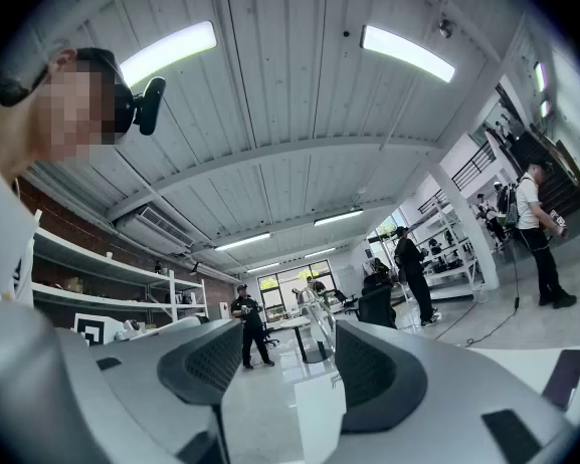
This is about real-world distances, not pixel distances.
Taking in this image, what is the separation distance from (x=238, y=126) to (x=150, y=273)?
2140mm

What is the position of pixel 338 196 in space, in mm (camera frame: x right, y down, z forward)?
(1015, -763, 3126)

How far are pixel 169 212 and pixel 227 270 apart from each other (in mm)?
2644

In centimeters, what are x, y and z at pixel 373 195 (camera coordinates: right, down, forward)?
(201.8, -91.7, 342.2)

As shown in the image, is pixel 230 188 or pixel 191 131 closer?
pixel 191 131

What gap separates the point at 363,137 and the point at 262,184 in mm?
1629

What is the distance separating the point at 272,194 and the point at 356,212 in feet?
5.950

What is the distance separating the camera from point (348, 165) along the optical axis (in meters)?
2.381

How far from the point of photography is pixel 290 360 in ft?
7.413

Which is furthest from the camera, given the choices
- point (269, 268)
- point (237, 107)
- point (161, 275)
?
point (269, 268)

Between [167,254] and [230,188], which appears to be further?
[167,254]

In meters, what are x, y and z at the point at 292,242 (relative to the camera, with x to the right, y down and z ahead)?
(0.057, 0.308, 4.404)

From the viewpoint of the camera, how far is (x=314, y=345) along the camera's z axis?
273.3 centimetres

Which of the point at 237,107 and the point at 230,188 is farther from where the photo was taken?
the point at 230,188

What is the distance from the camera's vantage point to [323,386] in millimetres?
453

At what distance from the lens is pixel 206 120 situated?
126.8 centimetres

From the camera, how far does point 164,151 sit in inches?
52.79

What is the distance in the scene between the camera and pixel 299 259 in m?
4.363

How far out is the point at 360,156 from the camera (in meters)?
2.240

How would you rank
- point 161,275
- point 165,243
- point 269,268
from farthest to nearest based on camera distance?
point 269,268
point 165,243
point 161,275

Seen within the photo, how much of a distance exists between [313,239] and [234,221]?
2476 mm

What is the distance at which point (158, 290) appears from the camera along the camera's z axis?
6.861 ft

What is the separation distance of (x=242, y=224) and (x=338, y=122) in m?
2.452
